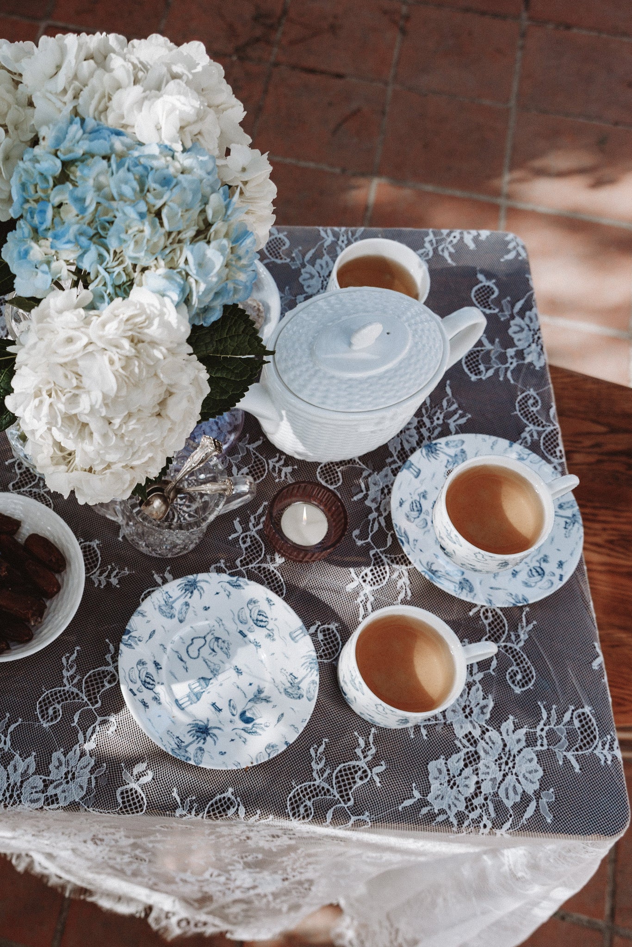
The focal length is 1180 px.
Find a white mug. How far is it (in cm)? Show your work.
Location: (391, 713)
Edge pixels: (344, 696), (492, 641)
Size in the image = sqrt((492 - 344)^2 + (696 - 641)^2) = 158 px
True size: about 11.5 cm
Distance = focal length * true size / size in the image = 1180 * 11.5 / 158 = 85.9 cm
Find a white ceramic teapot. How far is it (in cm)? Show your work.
Location: (354, 369)
Edge pixels: (260, 421), (472, 307)
Size in the image = sqrt((472 - 260)^2 + (421 - 307)^2) = 241 px
True size: about 17.5 cm
Distance = focal length * true size / size in the image = 1180 * 17.5 / 241 = 85.7 cm
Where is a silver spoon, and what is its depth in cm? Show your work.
Location: (170, 488)
Edge pixels: (145, 514), (220, 441)
Size in the image = sqrt((220 - 145)^2 + (514 - 441)^2) = 105 px
True size: about 7.9 cm
Distance = focal length * true size / size in the image = 1180 * 7.9 / 105 = 88.8 cm
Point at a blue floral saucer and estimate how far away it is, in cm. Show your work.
Location: (219, 672)
Edge pixels: (135, 611), (300, 730)
Size in the image = sqrt((300 - 135)^2 + (730 - 611)^2) = 203 px
True size: about 15.2 cm
Distance = focal length * true size / size in the image = 1180 * 15.2 / 203 = 88.4 cm
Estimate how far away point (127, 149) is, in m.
0.678
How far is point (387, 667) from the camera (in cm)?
87.9
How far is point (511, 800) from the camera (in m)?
0.879
